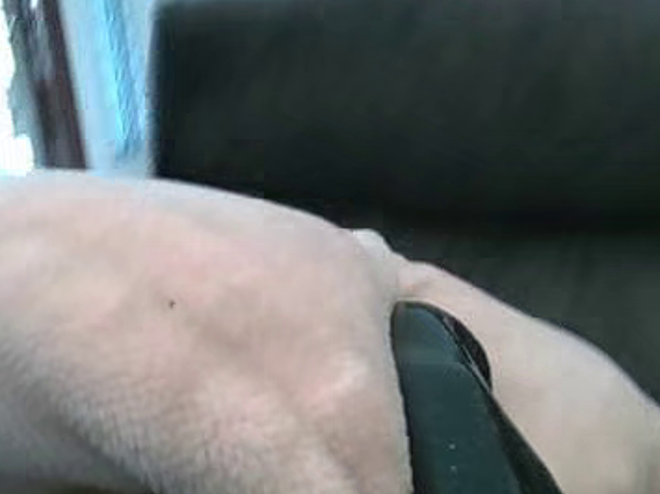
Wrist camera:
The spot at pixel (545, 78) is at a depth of 0.523 metres.
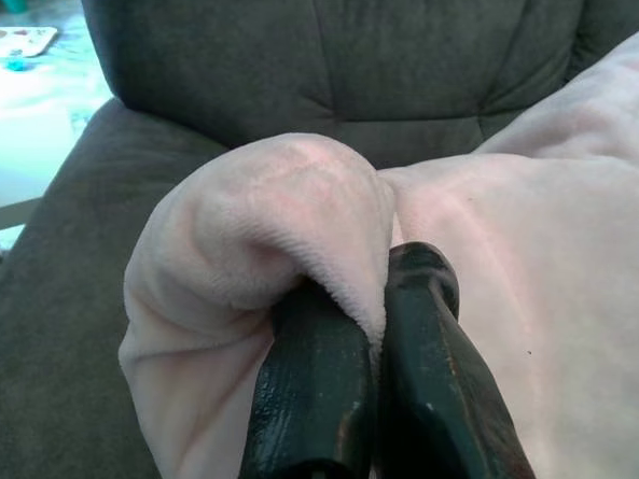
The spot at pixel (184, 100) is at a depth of 0.547 metres.
